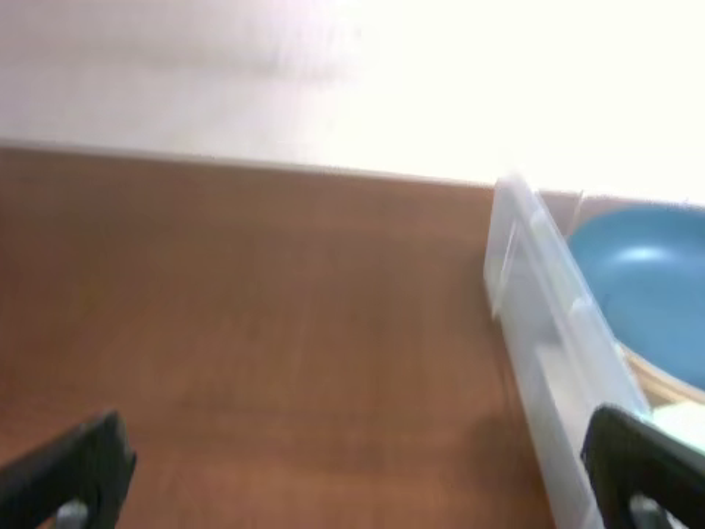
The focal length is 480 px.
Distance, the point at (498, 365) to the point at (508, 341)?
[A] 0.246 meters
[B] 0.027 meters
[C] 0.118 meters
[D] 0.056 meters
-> [B] 0.027 meters
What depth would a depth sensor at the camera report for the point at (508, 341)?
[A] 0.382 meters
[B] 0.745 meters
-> [A] 0.382 meters
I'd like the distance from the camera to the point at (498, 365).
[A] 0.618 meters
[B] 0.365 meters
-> [B] 0.365 meters
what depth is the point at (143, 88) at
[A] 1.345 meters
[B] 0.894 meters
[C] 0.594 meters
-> [C] 0.594 meters
